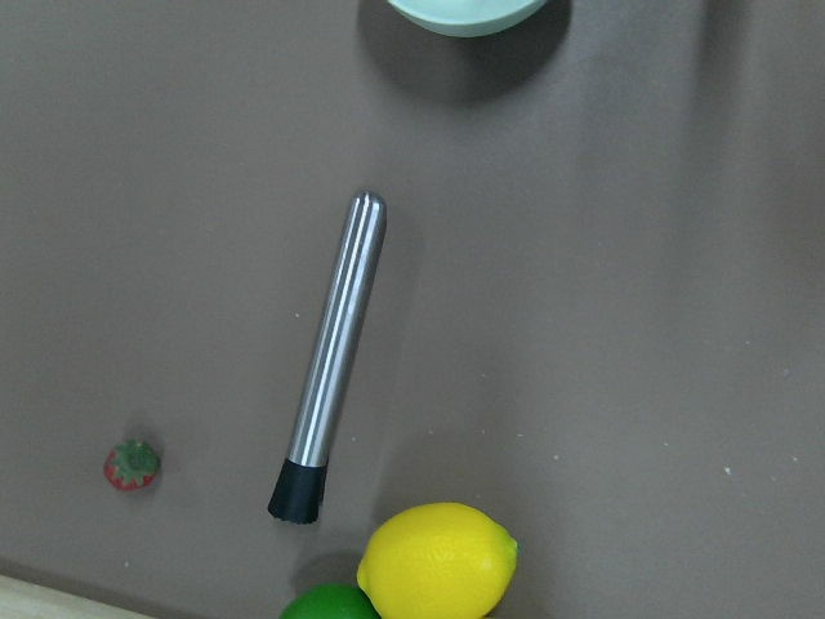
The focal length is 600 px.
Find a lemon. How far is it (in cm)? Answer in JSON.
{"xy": [440, 561], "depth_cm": 31.7}
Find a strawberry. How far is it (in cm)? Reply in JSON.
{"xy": [130, 470], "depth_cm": 38.3}
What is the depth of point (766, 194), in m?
0.344
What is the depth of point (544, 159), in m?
0.366
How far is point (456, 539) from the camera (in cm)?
32.2
